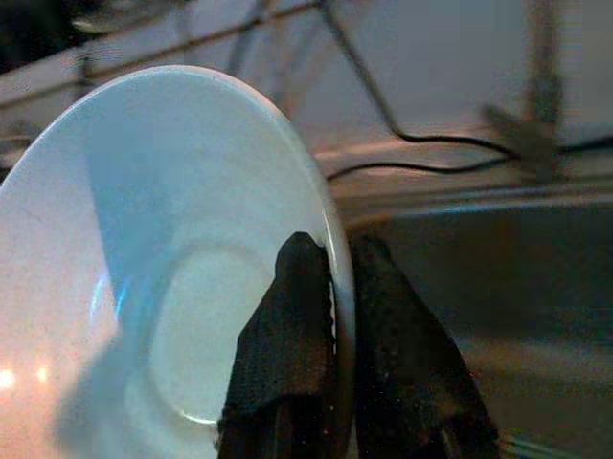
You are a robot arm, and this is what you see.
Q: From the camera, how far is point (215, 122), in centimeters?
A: ~12.1 cm.
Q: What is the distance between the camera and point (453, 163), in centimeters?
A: ~42.3 cm.
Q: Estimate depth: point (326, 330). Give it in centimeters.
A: ~6.6 cm.
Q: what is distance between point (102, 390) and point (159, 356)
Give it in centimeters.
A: ~2.7 cm.
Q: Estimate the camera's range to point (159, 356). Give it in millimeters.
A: ~150 mm.
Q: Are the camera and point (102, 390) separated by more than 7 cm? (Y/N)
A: Y.
